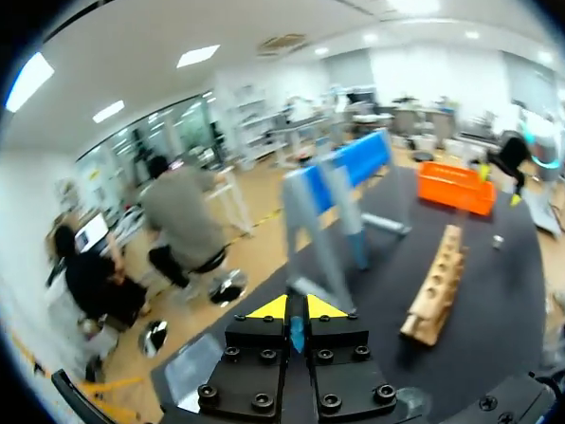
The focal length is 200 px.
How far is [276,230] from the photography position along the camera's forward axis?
2.038m

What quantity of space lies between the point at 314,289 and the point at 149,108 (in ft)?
19.266

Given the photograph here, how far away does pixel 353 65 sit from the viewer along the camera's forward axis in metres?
4.366

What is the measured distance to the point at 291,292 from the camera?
42.3 centimetres

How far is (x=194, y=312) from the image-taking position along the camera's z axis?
4.541 ft

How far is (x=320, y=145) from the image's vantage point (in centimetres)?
25.6

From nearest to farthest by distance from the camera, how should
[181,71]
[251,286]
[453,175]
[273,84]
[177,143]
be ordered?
1. [453,175]
2. [251,286]
3. [181,71]
4. [273,84]
5. [177,143]

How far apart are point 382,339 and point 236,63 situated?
5.273 meters

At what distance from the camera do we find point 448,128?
8.080ft

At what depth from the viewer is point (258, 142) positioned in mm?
4566

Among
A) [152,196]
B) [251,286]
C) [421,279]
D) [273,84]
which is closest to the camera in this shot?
[421,279]

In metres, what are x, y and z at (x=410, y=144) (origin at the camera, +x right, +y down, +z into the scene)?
(1.377, -0.760, 1.799)

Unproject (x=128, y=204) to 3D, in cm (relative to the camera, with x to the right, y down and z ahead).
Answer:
(-419.9, -26.3, 430.0)

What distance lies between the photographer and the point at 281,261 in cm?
165.3

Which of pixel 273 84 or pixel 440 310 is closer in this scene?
pixel 440 310

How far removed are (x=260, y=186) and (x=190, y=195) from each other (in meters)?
2.058

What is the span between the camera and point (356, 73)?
14.627 feet

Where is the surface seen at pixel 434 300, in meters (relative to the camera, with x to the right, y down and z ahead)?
(0.226, 0.130, 0.216)

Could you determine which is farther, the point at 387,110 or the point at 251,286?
the point at 387,110

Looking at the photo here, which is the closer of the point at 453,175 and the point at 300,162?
the point at 453,175

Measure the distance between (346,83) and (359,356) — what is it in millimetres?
6476

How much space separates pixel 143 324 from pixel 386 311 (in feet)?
6.574

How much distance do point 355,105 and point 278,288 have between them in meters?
2.600
